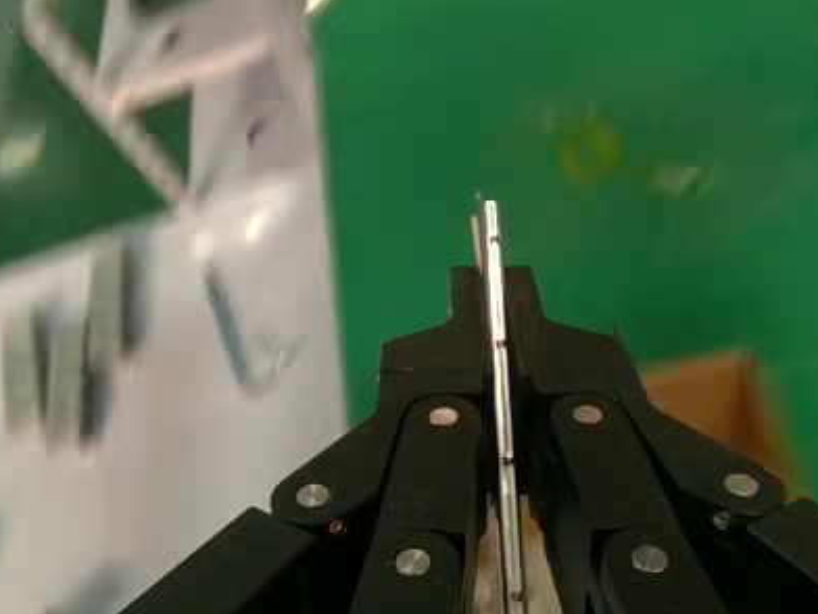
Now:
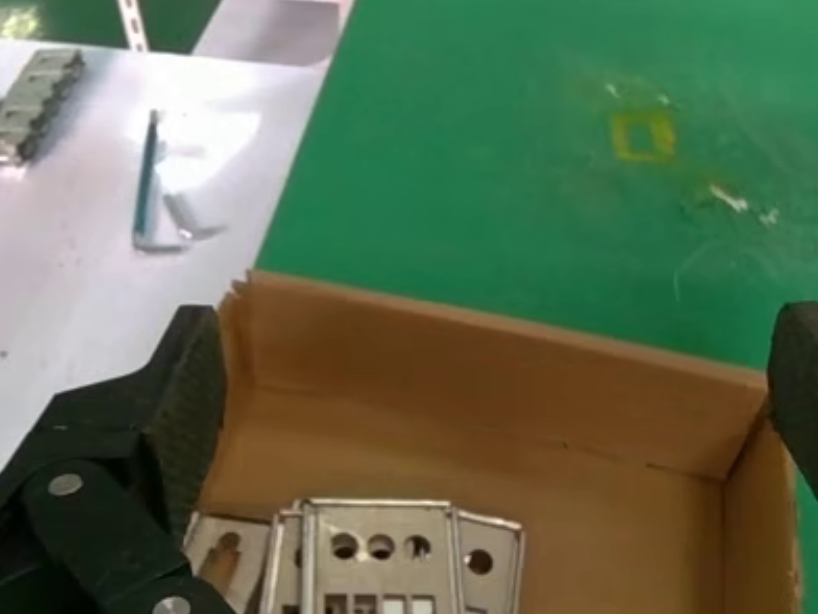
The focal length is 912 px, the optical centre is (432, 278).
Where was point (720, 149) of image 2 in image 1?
[655, 135]
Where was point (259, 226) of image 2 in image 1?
[330, 324]
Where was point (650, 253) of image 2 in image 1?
[631, 256]
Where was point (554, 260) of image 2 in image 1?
[562, 295]
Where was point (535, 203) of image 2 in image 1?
[530, 252]
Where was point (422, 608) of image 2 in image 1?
hidden
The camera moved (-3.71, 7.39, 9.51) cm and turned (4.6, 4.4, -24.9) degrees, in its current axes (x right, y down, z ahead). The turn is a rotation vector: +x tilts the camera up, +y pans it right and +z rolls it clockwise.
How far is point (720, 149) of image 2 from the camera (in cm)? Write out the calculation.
In image 1: (655, 135)
Lens distortion: small
Without the rotation = (655, 135) rotated by (-4.6, -4.4, 24.9) degrees = (606, 298)
Disparity in y = 298 - 149 = 149 px
Pixels from centre = 298 - 278 = 20 px
Depth = (focal length × move down - pixels from centre × move ahead) / disparity = (912 × 7.39 - 20 × 9.51) / 149 = (6739.68 - 190.2) / 149 = 6549.48 / 149 = 44.0 cm
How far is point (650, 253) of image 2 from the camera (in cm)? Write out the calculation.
In image 1: (631, 256)
Lens distortion: small
Without the rotation = (631, 256) rotated by (-4.6, -4.4, 24.9) degrees = (537, 397)
Disparity in y = 397 - 253 = 144 px
Pixels from centre = 397 - 278 = 119 px
Depth = (focal length × move down - pixels from centre × move ahead) / disparity = (912 × 7.39 - 119 × 9.51) / 144 = (6739.68 - 1131.69) / 144 = 5607.99 / 144 = 38.9 cm
